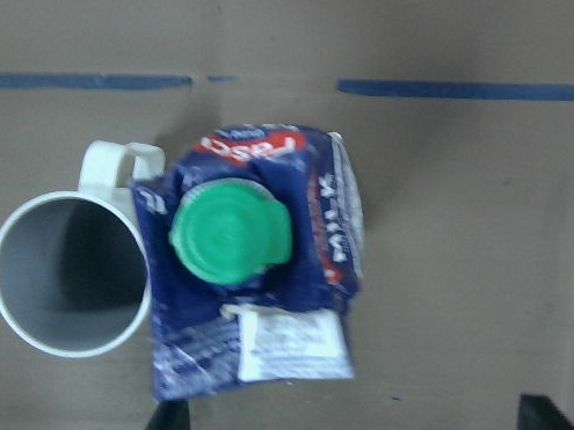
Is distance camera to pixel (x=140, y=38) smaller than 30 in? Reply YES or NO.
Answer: YES
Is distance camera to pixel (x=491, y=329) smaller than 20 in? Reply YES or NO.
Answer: YES
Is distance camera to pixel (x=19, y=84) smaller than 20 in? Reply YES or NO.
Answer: YES
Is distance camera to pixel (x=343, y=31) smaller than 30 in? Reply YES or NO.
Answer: YES
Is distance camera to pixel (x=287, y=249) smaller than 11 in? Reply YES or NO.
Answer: YES
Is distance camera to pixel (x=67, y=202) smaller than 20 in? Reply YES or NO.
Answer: YES
